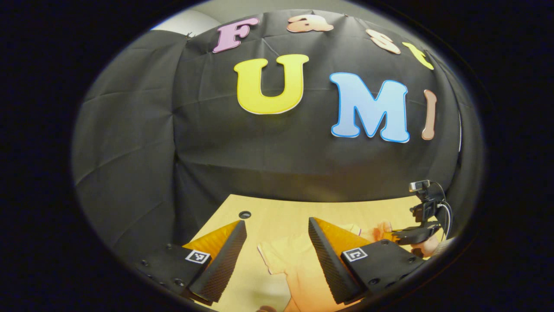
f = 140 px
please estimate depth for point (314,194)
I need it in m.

0.643 metres.

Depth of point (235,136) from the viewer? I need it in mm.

664 millimetres.

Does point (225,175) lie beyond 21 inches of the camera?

Yes.

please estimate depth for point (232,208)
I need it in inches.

24.3 inches.

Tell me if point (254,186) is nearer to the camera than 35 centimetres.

No.

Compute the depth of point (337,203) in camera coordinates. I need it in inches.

24.5 inches.

